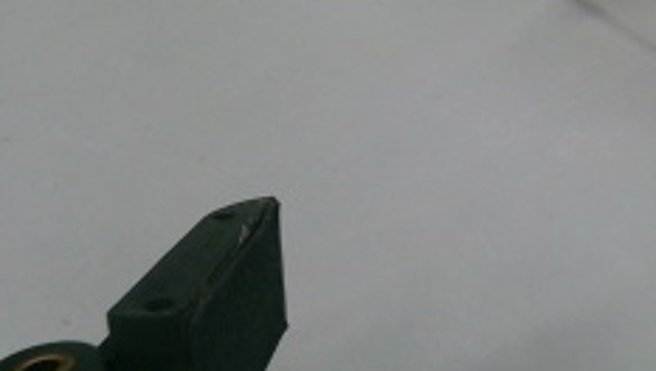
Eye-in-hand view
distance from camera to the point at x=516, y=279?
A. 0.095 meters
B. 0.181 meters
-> B
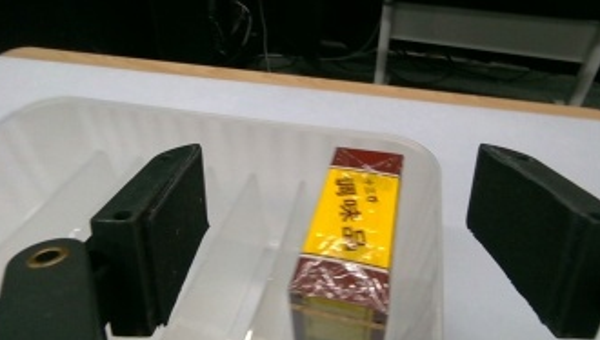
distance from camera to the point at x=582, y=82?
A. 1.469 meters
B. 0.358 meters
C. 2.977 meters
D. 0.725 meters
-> A
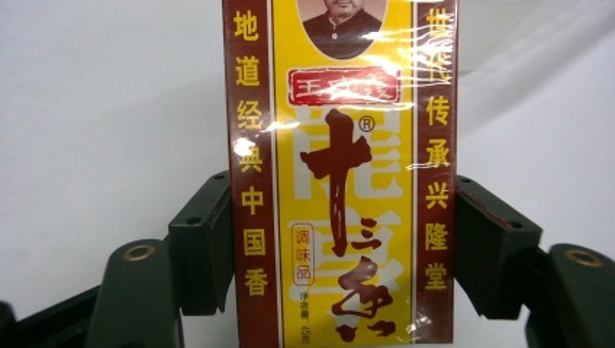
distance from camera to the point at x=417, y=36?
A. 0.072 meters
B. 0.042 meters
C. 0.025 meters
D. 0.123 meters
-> A
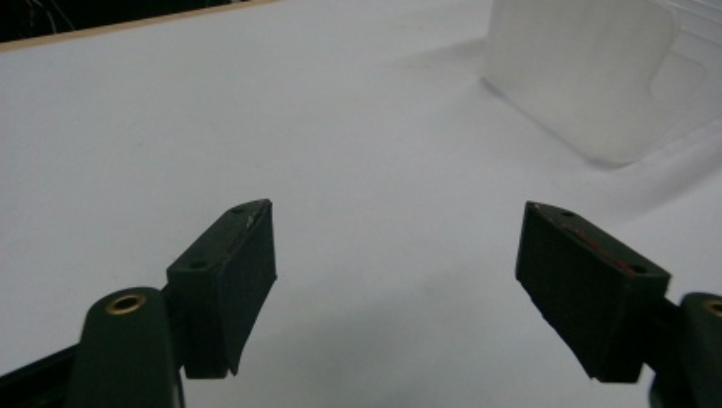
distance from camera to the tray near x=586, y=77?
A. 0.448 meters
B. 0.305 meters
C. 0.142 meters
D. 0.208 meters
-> D
